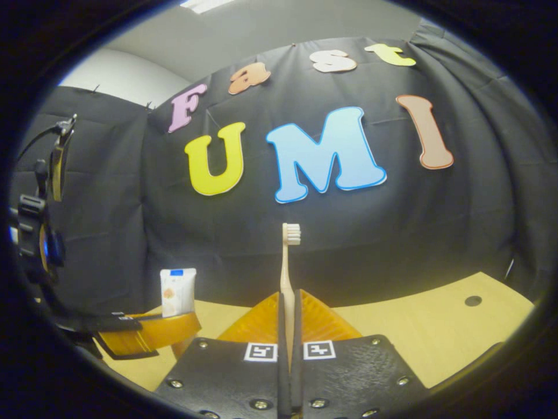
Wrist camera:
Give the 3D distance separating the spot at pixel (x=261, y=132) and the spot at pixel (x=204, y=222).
46.0 cm

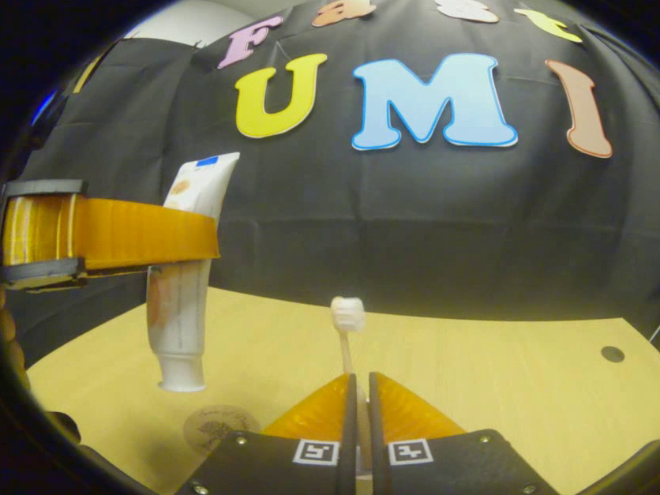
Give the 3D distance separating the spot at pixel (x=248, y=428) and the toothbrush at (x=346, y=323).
18.3 cm

